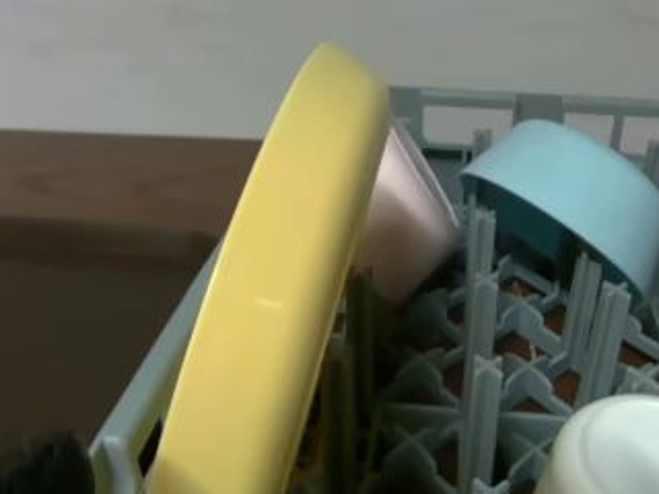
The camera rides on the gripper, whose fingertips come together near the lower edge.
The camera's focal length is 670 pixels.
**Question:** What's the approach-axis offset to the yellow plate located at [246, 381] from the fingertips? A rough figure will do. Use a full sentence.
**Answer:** For the fingertips to be even with the yellow plate, the arm must advance 3 cm.

